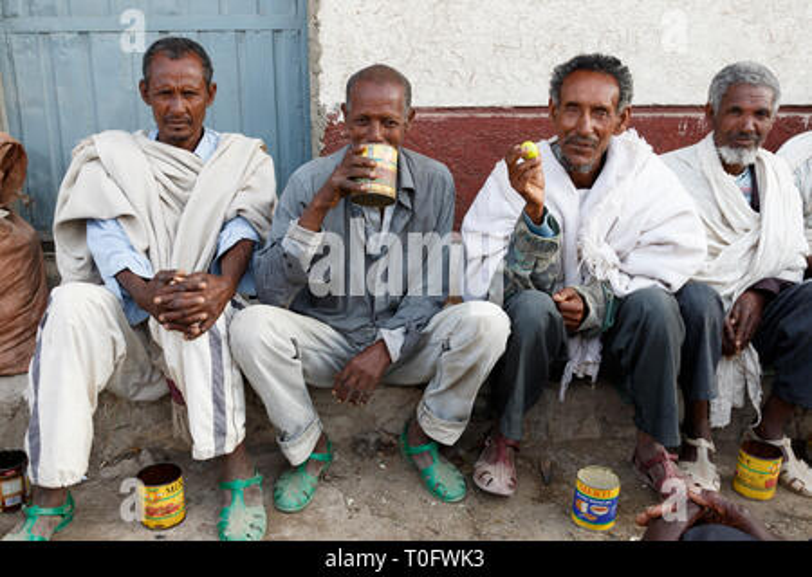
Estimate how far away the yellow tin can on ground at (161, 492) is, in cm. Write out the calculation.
Edges: (161, 462), (161, 529)
Physical size ≈ 22.1 cm
Apparent size = 529 - 462 = 67 px
Focal length ≈ 650 px
Distance = focal length * physical size / apparent size = 650 * 22.1 / 67 = 214.4 cm
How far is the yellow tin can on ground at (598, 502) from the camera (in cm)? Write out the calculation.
Edges: (595, 465), (595, 531)
Physical size ≈ 22.2 cm
Apparent size = 531 - 465 = 66 px
Distance = focal length * physical size / apparent size = 650 * 22.2 / 66 = 218.6 cm
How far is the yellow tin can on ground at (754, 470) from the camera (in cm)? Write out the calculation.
Edges: (764, 441), (750, 499)
Physical size ≈ 22.1 cm
Apparent size = sqrt((764 - 750)^2 + (499 - 441)^2) = 60 px
Distance = focal length * physical size / apparent size = 650 * 22.1 / 60 = 239.4 cm
